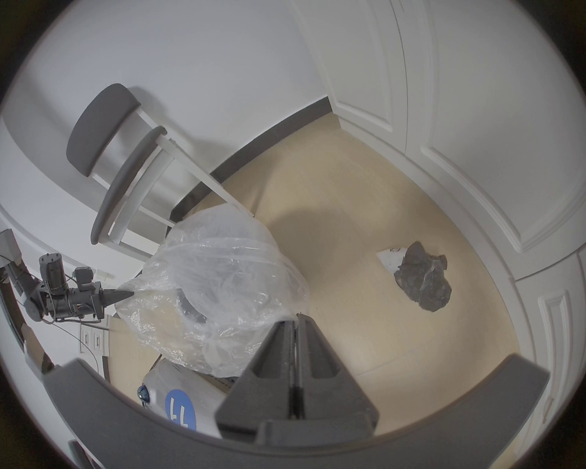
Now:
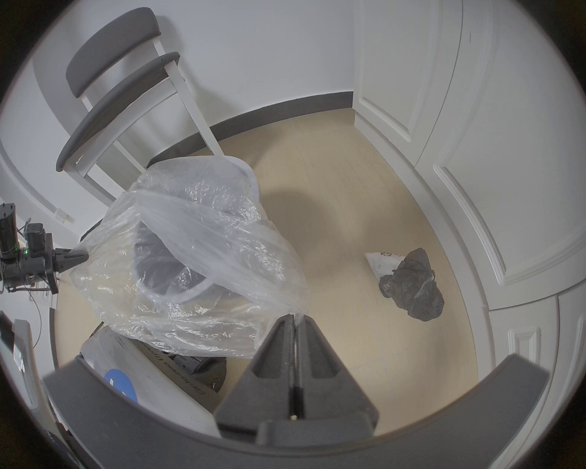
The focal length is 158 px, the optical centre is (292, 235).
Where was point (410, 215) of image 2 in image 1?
[415, 201]
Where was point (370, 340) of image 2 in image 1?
[396, 335]
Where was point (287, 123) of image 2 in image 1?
[280, 146]
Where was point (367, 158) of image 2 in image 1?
[360, 158]
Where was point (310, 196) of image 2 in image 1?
[316, 211]
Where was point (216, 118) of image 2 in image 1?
[216, 161]
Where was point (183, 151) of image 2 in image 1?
[198, 195]
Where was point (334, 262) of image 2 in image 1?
[349, 268]
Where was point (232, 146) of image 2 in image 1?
[237, 182]
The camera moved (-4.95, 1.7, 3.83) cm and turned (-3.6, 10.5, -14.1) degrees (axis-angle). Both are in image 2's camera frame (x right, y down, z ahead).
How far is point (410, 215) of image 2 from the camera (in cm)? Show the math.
Match in image 1: (415, 201)
Lens distortion: too large to triangulate
Depth by eye ≈ 38.4 cm
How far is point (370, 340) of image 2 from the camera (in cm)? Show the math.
Match in image 1: (396, 335)
Lens distortion: too large to triangulate
Depth by eye ≈ 27.7 cm
